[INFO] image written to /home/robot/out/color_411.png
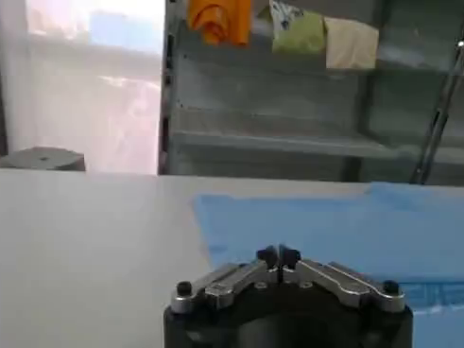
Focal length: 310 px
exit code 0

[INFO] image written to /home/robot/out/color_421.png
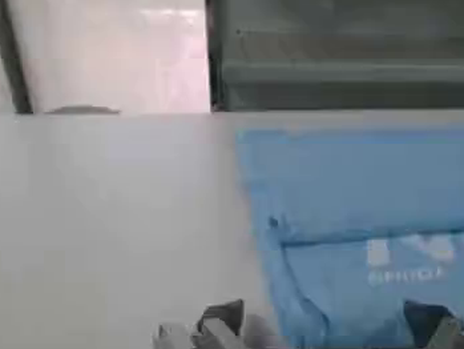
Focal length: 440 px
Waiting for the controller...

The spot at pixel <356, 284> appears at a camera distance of 24.6 cm.
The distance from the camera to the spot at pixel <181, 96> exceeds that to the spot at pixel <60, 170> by 123.6 cm.
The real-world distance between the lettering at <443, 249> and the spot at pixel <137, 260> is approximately 20.0 cm.
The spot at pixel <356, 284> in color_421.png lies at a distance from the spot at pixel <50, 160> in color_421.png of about 30.9 cm.
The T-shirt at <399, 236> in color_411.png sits 38.1 cm from the camera.
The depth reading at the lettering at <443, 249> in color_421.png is 27.4 cm.
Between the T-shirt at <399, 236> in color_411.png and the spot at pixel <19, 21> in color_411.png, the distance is 159.2 cm.
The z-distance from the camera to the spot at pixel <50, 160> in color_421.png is 43.1 cm.
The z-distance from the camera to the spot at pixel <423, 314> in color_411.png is 25.7 cm.
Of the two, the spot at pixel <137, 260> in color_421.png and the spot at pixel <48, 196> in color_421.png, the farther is the spot at pixel <48, 196> in color_421.png.
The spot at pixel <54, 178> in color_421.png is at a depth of 39.6 cm.
